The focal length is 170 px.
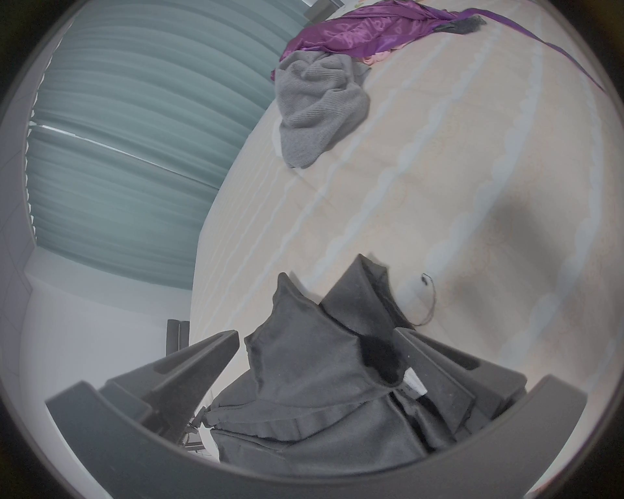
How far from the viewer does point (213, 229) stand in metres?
0.750

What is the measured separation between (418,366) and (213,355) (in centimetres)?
9.4

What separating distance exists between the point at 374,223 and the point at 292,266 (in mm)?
115

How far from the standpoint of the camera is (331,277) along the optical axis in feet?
0.534

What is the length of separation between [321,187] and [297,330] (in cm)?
17.4

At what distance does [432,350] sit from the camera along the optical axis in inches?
2.26

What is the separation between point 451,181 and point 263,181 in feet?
1.216

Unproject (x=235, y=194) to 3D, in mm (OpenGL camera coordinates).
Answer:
(-283, 205, -573)

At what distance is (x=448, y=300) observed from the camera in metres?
0.088

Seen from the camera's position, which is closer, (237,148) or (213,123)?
(213,123)

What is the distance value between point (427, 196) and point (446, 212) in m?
0.021

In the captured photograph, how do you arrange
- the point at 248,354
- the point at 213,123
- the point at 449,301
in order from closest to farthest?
the point at 449,301 < the point at 248,354 < the point at 213,123

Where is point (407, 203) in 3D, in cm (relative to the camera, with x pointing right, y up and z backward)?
(7.8, 3.8, -12.3)

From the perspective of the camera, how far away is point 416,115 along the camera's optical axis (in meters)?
0.128

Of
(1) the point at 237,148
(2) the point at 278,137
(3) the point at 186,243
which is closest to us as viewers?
(2) the point at 278,137

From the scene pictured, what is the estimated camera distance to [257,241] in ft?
1.011

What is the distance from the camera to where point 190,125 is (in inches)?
34.64

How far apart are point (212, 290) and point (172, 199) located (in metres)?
1.297

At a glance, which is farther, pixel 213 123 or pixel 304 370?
pixel 213 123

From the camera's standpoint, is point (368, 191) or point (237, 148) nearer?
point (368, 191)

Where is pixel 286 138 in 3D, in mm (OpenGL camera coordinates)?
(-42, 181, -244)

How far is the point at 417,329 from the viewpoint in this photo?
97 mm

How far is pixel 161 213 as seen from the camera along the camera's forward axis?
4.015 ft
